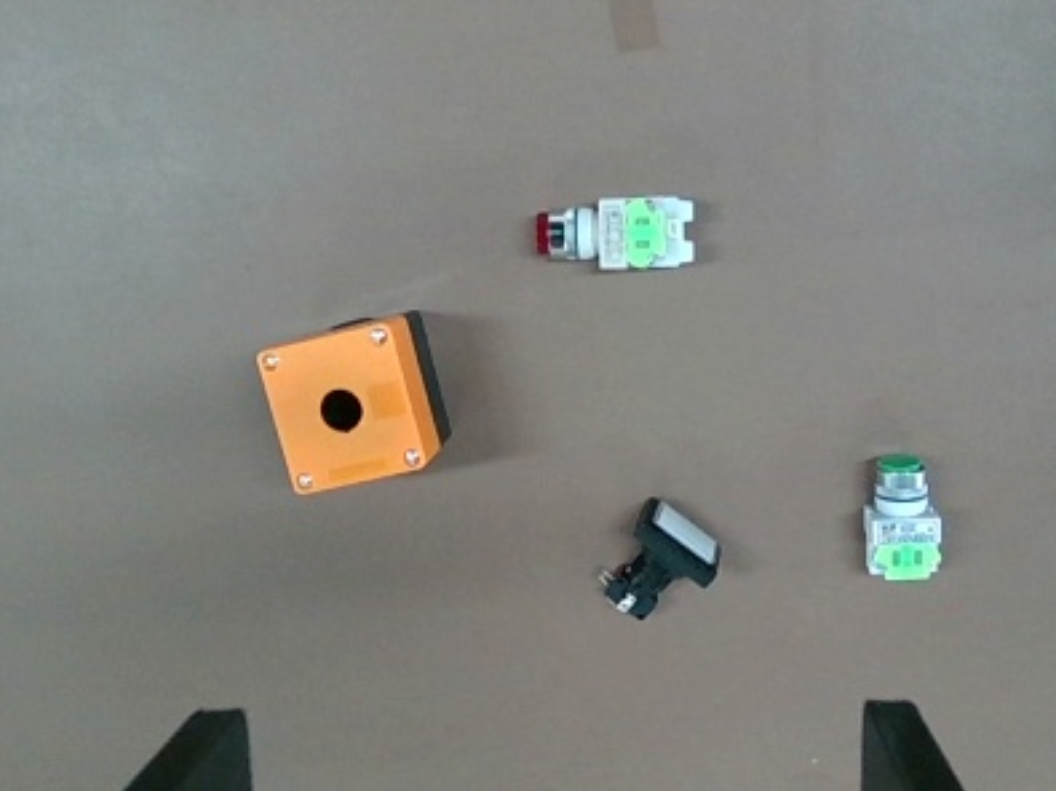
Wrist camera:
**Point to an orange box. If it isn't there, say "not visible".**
(348,404)

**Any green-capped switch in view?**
Yep

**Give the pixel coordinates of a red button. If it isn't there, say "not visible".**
(624,236)

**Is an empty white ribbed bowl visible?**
Nope

